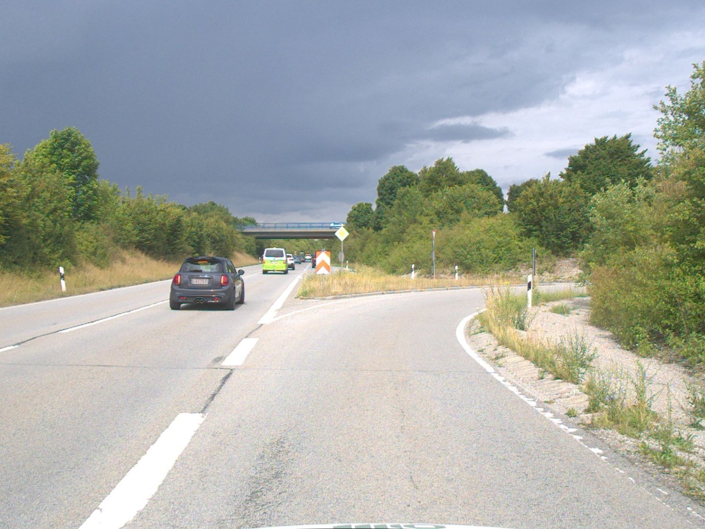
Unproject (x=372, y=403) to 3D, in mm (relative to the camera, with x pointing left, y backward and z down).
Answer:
(-214, -7400, 1378)

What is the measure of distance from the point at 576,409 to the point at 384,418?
196 cm

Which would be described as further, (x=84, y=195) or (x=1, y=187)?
(x=84, y=195)

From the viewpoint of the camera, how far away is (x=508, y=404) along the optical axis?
291 inches

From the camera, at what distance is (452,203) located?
60.5 metres

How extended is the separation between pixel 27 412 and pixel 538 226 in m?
45.6

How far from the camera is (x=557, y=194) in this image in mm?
49289

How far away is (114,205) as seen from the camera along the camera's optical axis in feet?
176

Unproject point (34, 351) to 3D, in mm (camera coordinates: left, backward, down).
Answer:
(4823, -10788, 1253)

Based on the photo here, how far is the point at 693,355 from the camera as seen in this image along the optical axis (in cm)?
1122

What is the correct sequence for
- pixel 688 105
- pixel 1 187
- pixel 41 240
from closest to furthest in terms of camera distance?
pixel 688 105 → pixel 1 187 → pixel 41 240

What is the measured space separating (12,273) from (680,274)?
26492 mm

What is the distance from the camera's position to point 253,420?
6540 mm

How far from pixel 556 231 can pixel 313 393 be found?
43210 mm

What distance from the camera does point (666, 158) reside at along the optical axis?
12.9 m

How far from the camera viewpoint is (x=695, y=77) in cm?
1381

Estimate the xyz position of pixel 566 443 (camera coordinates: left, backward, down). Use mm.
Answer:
(-1741, -5788, 1386)

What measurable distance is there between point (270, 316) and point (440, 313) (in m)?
4.55

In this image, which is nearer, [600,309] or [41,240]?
[600,309]

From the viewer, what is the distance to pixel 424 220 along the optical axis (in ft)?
197

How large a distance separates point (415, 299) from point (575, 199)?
29.3 meters

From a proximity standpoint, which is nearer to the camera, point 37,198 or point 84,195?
point 37,198

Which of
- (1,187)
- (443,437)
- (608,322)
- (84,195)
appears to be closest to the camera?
(443,437)
